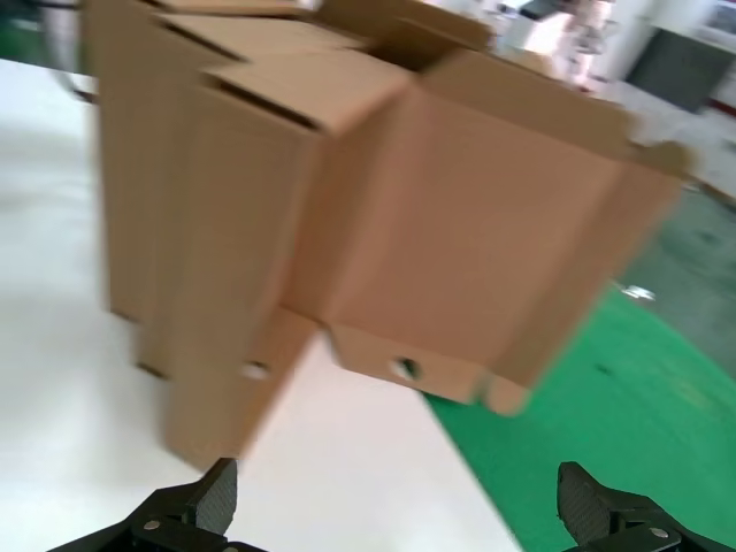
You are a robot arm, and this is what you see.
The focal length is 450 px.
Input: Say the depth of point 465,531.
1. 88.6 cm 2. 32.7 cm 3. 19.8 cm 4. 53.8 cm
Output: 2
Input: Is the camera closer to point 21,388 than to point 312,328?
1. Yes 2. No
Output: 1
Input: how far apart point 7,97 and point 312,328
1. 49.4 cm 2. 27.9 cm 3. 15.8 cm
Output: 1
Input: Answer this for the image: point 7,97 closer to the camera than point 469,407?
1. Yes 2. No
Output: 2
